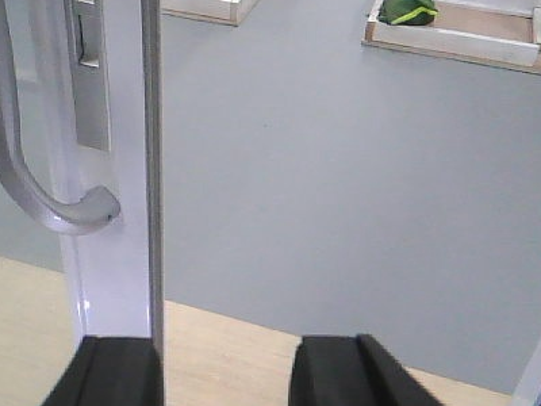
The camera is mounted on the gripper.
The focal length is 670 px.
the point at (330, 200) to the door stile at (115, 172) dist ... 1.42 m.
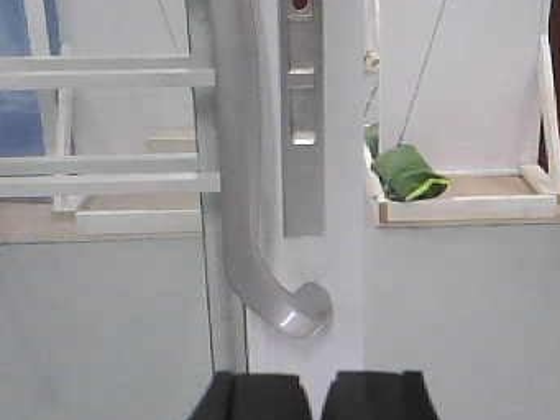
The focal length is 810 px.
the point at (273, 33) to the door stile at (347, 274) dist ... 0.16 m.
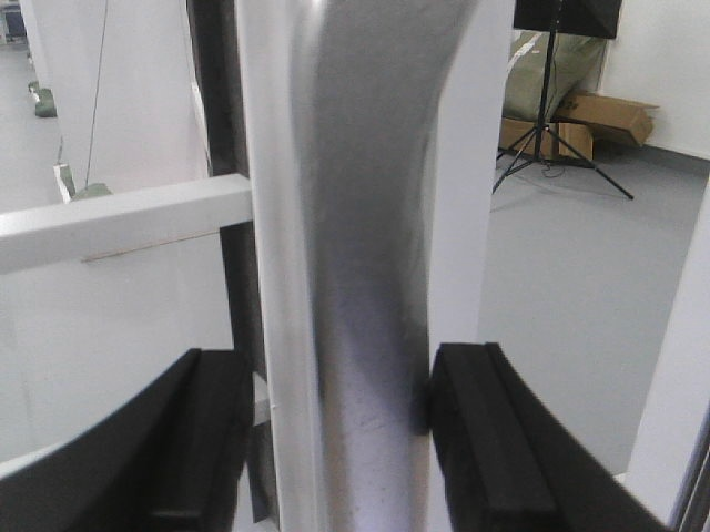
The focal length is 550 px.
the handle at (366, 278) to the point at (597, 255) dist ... 2.39 m.
